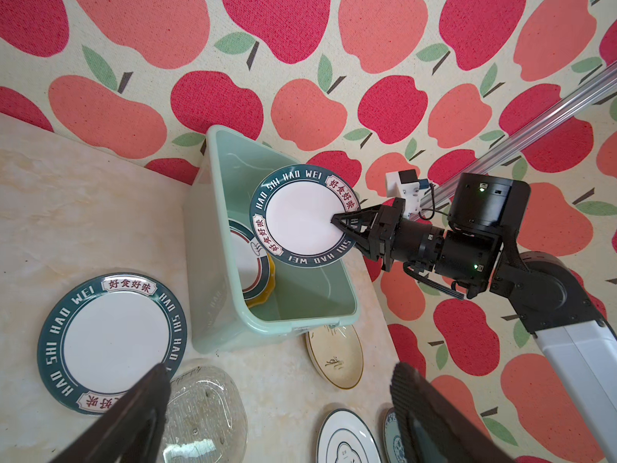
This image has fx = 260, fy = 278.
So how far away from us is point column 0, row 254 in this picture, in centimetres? Roughly 30.4 cm
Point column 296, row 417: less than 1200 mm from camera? Yes
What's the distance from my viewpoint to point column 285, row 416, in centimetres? Roughly 47.4 cm
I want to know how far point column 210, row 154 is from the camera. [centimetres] Roughly 40.9 cm
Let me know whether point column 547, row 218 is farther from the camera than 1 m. No
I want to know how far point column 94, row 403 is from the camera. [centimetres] Roughly 29.6 cm
